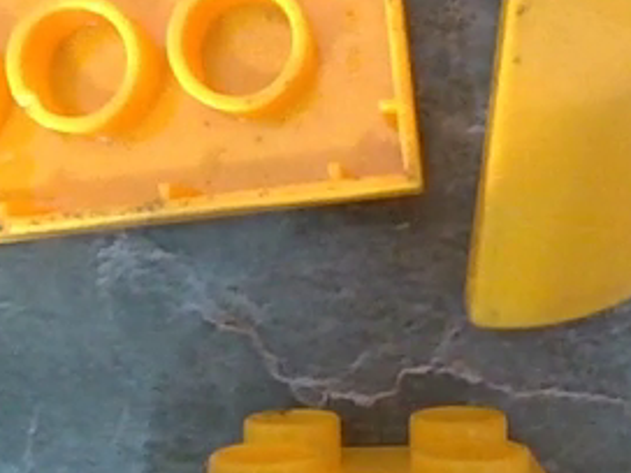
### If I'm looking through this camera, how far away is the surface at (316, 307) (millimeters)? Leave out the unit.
97

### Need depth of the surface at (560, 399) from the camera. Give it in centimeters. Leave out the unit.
9.3

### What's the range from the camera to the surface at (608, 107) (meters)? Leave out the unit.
0.063

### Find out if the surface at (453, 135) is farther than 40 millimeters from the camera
yes

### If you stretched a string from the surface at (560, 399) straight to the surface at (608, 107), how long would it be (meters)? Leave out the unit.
0.040

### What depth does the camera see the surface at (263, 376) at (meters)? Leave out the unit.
0.098

